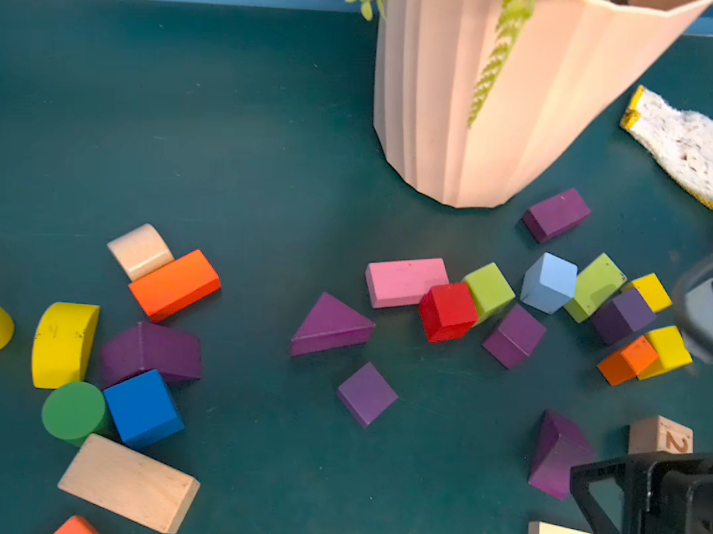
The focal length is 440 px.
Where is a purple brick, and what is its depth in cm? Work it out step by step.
Position in the image: (513, 341)
Opposite edges: (498, 359), (533, 317)
Apparent span = √((533 - 498)² + (359 - 317)²) = 55 px
Physical span ≈ 3.8 cm
Distance from the camera = focal length · physical span / apparent span = 440 · 3.8 / 55 = 30.4 cm
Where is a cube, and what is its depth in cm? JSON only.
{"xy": [142, 407], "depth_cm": 24.4}
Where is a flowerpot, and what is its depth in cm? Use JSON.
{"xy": [588, 44], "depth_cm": 22.7}
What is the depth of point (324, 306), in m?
0.290
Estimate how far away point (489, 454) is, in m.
0.314
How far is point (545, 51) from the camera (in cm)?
23.3
